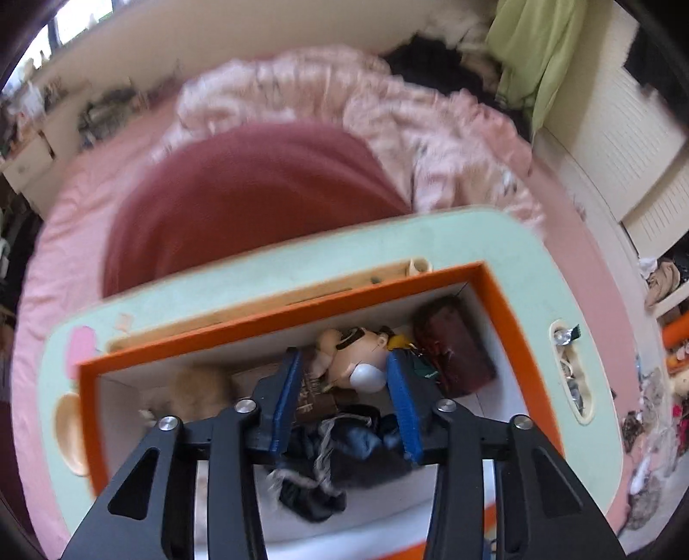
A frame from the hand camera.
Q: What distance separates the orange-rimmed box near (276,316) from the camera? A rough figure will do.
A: about 14 centimetres
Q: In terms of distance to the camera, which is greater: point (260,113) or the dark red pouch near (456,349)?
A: point (260,113)
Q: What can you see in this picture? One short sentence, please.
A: An orange-rimmed box of small items on a pale green board, a maroon cushion-like shape, a bed with rumpled pink bedding, a green cloth and a black gripper with blue pads.
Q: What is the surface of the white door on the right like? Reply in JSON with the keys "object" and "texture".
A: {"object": "white door", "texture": "slatted, with fine parallel lines"}
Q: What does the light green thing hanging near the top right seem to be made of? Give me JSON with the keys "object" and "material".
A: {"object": "light green hanging item", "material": "fabric"}
